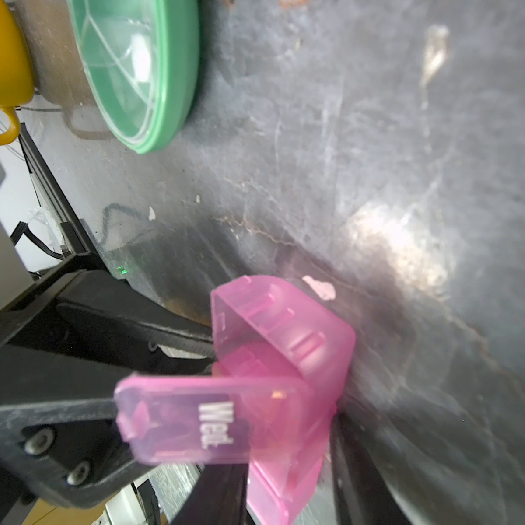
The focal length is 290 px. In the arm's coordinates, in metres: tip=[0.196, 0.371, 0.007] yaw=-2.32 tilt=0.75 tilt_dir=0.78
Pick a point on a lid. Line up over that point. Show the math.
Lid: at (185, 420)
Spot straight below the gripper: (292, 428)
Gap right in the image ~ -0.009 m
Gap up in the image ~ 0.023 m
Image right, in the arm's axes = (cos(yaw), sin(yaw)) = (cos(-2.32), sin(-2.32)) = (-0.681, -0.732)
Image up, in the arm's axes = (-sin(yaw), cos(yaw)) = (0.732, -0.681)
Move = gap right * image right + gap up * image up = -0.009 * (-0.681, -0.732) + 0.023 * (0.732, -0.681) = (0.023, -0.009) m
Target = tip + move = (0.196, 0.371) + (0.023, -0.009) = (0.219, 0.362) m
Distance to move = sqrt(0.023**2 + (-0.009)**2) = 0.025 m
Already lined up (within 0.02 m)? 0.025 >= 0.02, so no
